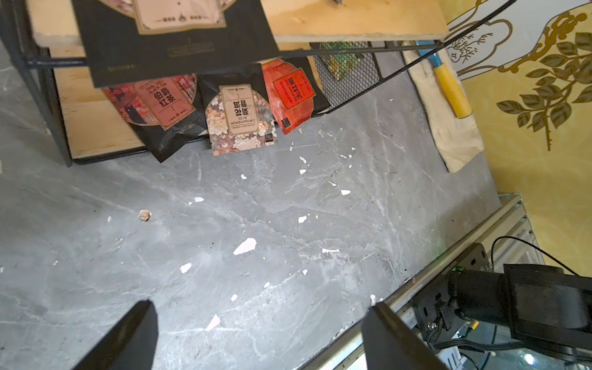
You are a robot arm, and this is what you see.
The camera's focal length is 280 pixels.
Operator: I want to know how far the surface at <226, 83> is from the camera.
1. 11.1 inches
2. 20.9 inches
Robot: 1. 11.1 inches
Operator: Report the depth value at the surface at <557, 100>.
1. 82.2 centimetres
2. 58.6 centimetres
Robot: 2. 58.6 centimetres
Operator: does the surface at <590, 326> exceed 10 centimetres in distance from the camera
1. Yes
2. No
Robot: 1. Yes
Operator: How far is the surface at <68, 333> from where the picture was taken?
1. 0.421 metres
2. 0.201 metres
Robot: 2. 0.201 metres
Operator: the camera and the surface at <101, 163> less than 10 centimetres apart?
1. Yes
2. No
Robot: 2. No
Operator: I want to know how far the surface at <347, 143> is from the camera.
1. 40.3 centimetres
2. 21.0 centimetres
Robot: 1. 40.3 centimetres
